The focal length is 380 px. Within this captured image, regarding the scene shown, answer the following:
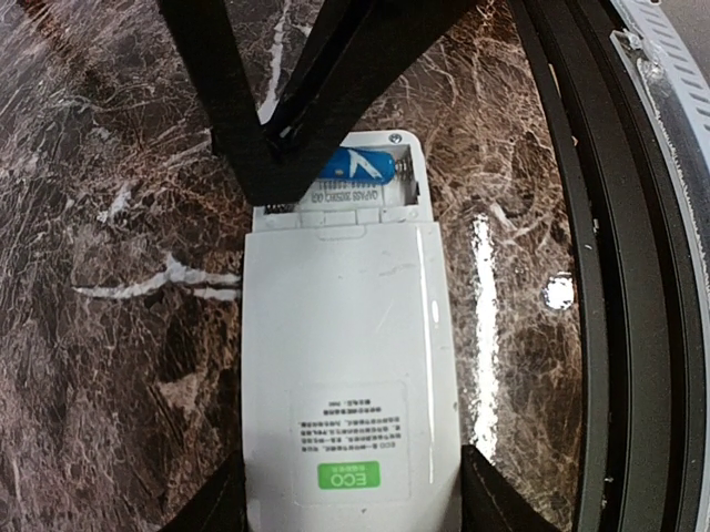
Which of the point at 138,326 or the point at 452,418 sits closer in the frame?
the point at 452,418

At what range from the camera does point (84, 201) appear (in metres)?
0.134

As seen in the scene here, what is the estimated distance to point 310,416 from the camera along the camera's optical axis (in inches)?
3.42

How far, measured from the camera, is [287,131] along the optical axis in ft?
0.307

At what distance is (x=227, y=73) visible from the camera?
5.9cm

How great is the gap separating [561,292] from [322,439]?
85mm

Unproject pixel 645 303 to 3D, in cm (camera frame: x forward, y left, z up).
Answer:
(10.4, -10.4, -1.2)

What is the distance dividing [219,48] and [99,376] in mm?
114

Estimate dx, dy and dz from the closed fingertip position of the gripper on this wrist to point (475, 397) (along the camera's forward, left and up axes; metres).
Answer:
(0.009, -0.035, 0.017)

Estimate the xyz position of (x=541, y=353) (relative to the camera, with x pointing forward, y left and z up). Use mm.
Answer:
(103, -60, -26)

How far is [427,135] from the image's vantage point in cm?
13.0

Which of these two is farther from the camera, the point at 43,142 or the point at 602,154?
the point at 43,142

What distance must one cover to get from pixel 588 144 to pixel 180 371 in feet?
0.564

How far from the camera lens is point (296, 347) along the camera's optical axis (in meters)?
0.092

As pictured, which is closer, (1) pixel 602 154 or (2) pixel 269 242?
(2) pixel 269 242

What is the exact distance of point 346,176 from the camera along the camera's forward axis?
10.8 cm

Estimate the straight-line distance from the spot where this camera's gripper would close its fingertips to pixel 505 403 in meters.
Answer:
0.047

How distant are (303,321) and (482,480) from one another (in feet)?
0.193

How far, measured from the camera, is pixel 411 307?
0.308 feet

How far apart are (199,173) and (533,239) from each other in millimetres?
121

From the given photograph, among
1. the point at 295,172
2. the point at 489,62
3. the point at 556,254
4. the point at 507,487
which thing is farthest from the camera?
the point at 489,62

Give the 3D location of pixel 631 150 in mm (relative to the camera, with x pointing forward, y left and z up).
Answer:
(123, -120, 49)

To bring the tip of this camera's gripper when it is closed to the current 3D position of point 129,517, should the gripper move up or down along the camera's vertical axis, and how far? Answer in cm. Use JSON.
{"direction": "down", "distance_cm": 3.0}

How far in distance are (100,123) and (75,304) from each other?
90 millimetres

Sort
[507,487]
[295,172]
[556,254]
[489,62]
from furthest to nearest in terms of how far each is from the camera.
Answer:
1. [489,62]
2. [556,254]
3. [295,172]
4. [507,487]

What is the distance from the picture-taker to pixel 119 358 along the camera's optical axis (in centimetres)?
11.2

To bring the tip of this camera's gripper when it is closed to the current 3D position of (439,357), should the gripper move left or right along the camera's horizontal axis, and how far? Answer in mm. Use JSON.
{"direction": "right", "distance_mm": 21}
